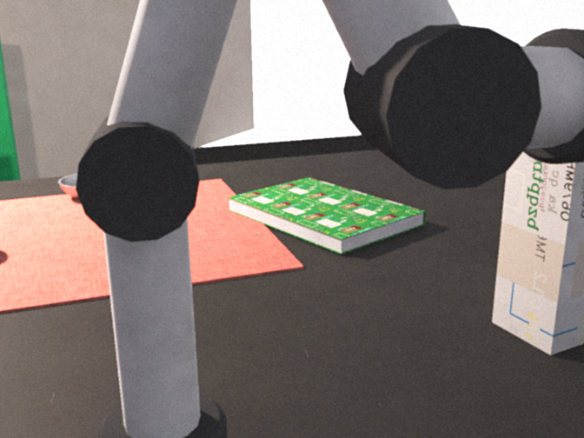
Of the box near <570, 248> and the surface at <125, 306>, the more distant from the viewpoint is the box near <570, 248>.
The 3D distance between the box near <570, 248> and the book near <327, 214> comes to 34.2 cm.
For the book near <327, 214> versus the surface at <460, 71>, the deeper object is the book near <327, 214>.
From the lens, the surface at <544, 328> is about 52.6 cm away.
